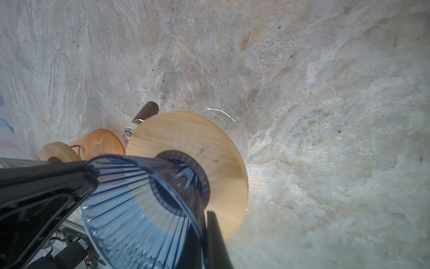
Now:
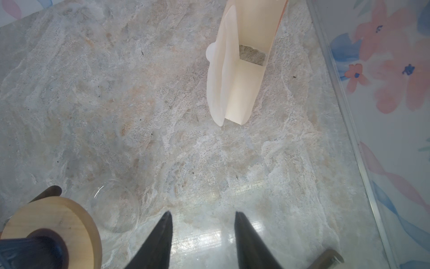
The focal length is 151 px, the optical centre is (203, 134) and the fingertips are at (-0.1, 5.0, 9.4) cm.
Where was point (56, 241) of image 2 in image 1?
[195, 171]
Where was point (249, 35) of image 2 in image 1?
out of view
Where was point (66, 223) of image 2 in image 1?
[211, 152]
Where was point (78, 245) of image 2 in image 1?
[225, 185]
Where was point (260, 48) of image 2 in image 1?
out of view
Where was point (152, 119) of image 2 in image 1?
[301, 29]
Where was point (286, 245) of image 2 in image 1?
out of view
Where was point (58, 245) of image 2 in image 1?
[197, 175]
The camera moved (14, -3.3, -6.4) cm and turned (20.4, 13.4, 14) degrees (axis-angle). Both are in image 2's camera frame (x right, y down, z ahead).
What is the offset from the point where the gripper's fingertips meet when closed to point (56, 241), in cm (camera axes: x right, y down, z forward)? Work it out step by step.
Same point in image 1: (195, 171)
Lens distortion: small
With the camera's turn undone = (195, 171) rotated by (-20.4, -13.4, -14) degrees = (173, 245)
Shift in x = 173 - 56 = 117 px
Pixels from centre = 173 - 203 = -30 px
Depth = (focal length × move right - pixels from centre × move ahead) / shift = (151 × 14 - (-30) × (-6.4)) / 117 = (2114 - 192) / 117 = 1922 / 117 = 16.4 cm
Right of the camera ≈ -16.1 cm
Down from the camera ≈ 11.0 cm
Offset = (right, down, depth) - fingertips = (-16.1, 11.0, 16.4) - (-0.1, 5.0, 9.4) = (-16.0, 6.0, 7.0) cm
Between the fingers? no
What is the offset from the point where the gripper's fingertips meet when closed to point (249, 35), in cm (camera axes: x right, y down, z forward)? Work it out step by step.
Same point in image 1: out of view, so can't triangulate
Estimated depth ≈ 23.8 cm
Right of the camera ≈ 7.3 cm
Down from the camera ≈ -14.7 cm
Offset = (right, down, depth) - fingertips = (7.3, -14.7, 23.8) - (-0.1, 5.0, 9.4) = (7.4, -19.7, 14.4) cm
Between the fingers? no
